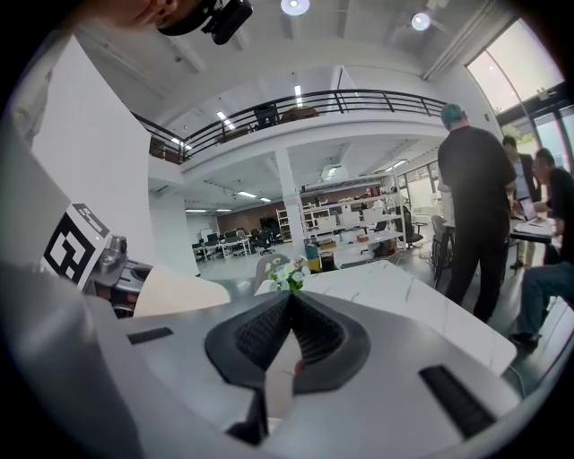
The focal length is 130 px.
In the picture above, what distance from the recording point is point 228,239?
5663mm

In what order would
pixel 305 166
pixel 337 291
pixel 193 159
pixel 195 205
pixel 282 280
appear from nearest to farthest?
1. pixel 282 280
2. pixel 337 291
3. pixel 193 159
4. pixel 305 166
5. pixel 195 205

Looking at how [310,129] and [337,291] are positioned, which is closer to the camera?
[337,291]

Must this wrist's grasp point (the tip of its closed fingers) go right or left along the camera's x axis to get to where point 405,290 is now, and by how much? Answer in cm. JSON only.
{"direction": "right", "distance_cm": 42.0}

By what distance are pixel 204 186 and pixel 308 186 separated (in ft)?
10.583

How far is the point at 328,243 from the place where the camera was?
2530 millimetres

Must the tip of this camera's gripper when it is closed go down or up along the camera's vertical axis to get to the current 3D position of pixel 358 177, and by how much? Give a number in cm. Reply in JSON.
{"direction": "up", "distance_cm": 93.5}

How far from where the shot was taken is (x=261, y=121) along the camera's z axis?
8.335 ft

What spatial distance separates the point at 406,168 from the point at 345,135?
185.80 inches

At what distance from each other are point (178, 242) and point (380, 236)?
223.96 inches

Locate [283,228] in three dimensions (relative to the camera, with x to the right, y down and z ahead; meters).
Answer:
(-0.326, 0.073, 5.964)

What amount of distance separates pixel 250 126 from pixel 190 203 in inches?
160.34

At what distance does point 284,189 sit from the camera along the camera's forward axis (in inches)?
93.41

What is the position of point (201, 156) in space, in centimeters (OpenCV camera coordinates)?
(-193.1, -150.8, 241.2)

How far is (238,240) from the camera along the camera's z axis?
5.681m

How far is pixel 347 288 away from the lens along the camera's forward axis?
0.513 m

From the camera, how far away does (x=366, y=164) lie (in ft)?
14.488

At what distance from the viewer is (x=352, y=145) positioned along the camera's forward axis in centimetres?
261.6

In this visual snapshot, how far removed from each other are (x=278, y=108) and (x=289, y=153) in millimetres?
1091

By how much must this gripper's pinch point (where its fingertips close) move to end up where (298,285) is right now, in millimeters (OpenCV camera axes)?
(31, 149, 335)

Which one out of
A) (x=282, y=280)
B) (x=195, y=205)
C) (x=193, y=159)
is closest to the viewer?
(x=282, y=280)

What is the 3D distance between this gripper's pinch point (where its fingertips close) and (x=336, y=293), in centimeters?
48.1

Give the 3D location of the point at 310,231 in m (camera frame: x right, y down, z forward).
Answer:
(0.360, 0.097, 2.479)

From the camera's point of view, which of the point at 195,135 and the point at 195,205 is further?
the point at 195,205

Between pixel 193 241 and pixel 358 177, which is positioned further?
pixel 193 241

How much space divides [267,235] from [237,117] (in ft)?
13.892

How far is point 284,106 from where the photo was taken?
2.353 metres
